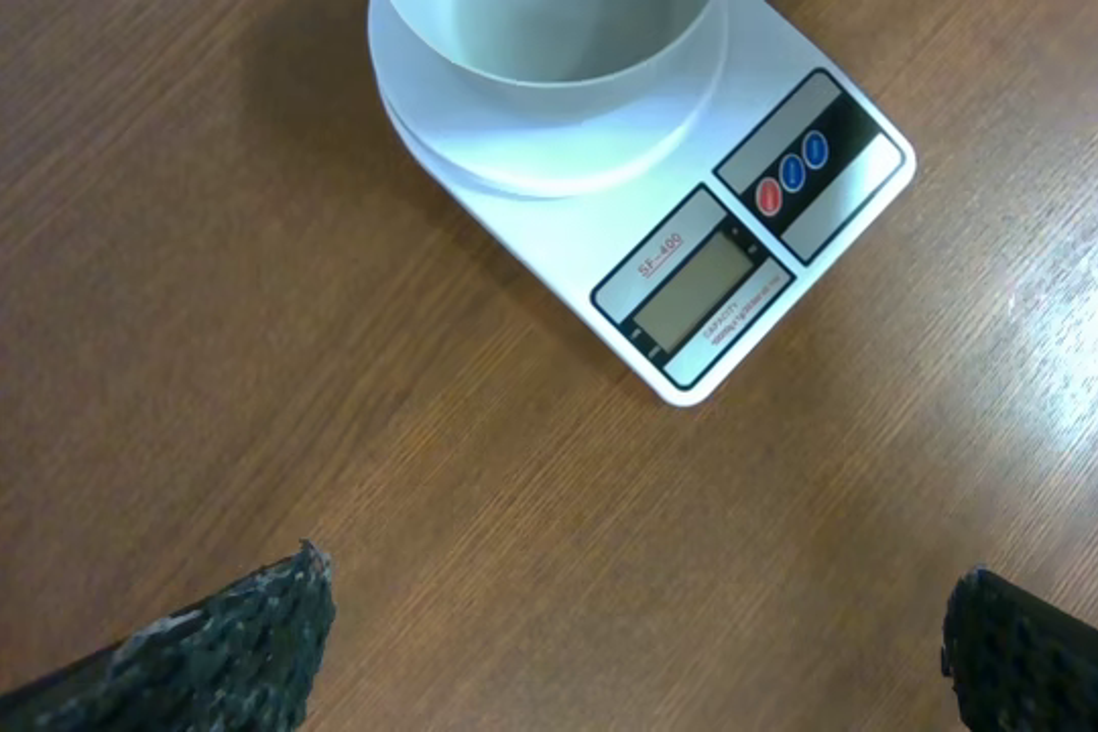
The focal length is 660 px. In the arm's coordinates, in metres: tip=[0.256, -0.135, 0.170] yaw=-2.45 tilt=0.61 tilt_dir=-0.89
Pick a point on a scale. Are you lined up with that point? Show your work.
Scale: pixel (678, 204)
Going straight down, the gripper lands at: (644, 517)
Gap right in the image ≈ 0.012 m
Gap up in the image ≈ 0.126 m
Image right, in the arm's axes = (cos(yaw), sin(yaw)) = (cos(-2.45), sin(-2.45)) = (-0.770, -0.638)
Image up, in the arm's axes = (-sin(yaw), cos(yaw)) = (0.638, -0.770)
Move = gap right × image right + gap up × image up = 0.012 × (-0.770, -0.638) + 0.126 × (0.638, -0.770) = (0.071, -0.105) m
Target = tip + move = (0.256, -0.135) + (0.071, -0.105) = (0.327, -0.240) m
Length of the move = √(0.071² + (-0.105)²) = 0.127 m
Lined up (within 0.02 m)? 0.127 ≥ 0.02, so no
